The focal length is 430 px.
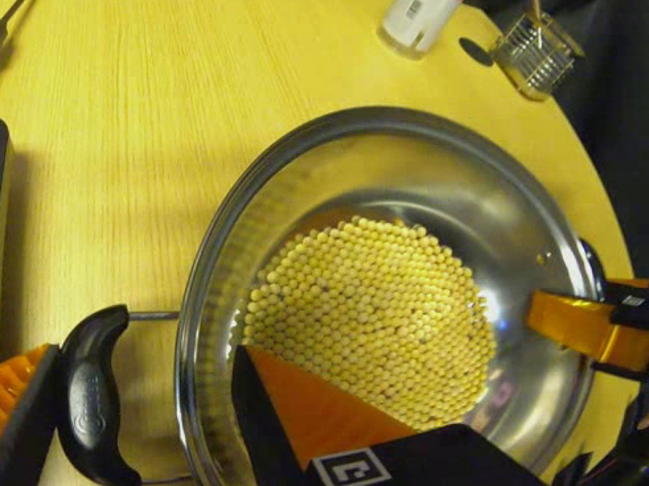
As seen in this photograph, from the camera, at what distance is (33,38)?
0.223 meters

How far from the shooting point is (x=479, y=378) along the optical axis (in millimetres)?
259

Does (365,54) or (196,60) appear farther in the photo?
(365,54)

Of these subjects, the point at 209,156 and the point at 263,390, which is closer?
the point at 263,390

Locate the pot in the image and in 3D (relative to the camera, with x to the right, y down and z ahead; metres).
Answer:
[385,291], at (0.037, 0.032, 0.249)

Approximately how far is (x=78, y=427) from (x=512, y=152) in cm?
43.5

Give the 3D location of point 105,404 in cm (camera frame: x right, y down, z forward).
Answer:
(-6.1, 6.0, 11.0)

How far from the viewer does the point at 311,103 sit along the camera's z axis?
0.305 metres

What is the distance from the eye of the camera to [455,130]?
22.4cm

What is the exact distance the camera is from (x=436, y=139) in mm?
221

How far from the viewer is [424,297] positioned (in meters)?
0.259

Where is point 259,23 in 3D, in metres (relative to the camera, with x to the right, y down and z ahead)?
(-0.043, -0.219, 0.328)

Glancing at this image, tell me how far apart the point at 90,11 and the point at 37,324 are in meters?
0.285

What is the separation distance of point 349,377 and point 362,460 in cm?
14.0

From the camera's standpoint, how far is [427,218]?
26.4 cm

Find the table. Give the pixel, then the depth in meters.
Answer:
[124,54], 0.252 meters

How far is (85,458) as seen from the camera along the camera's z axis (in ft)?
0.323

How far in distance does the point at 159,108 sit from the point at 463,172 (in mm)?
199

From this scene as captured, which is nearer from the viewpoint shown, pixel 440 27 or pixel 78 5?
pixel 78 5
